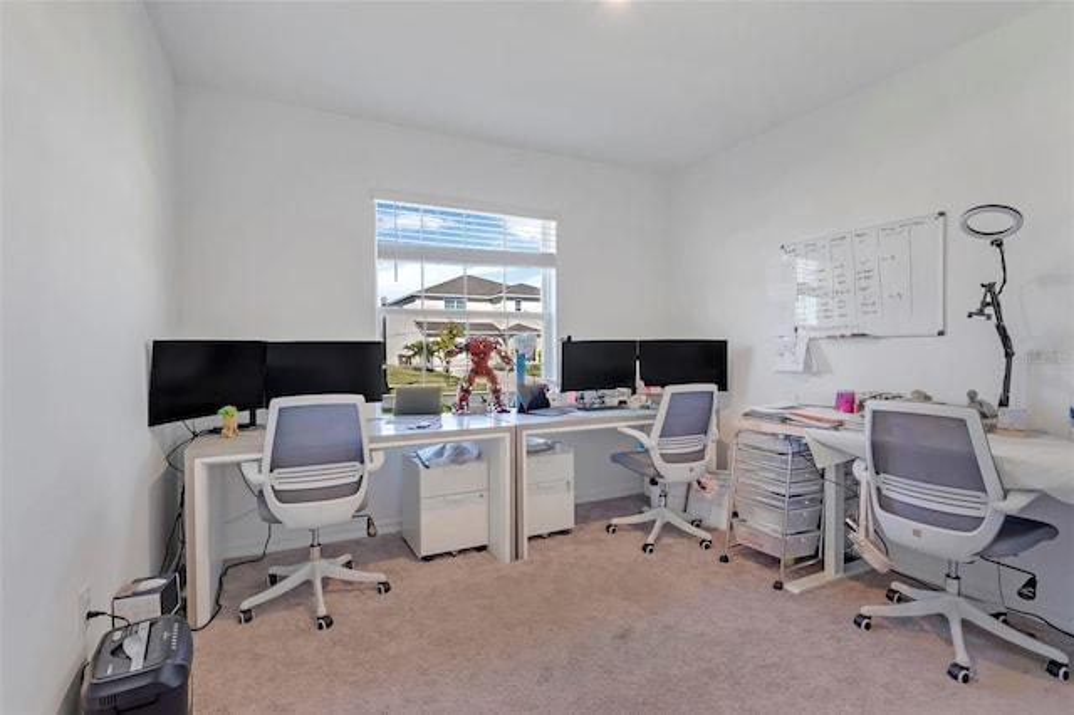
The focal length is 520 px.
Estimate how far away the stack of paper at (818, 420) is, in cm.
274.0
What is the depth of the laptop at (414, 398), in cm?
340.4
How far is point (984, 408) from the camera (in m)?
2.389
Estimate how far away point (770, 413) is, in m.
2.994
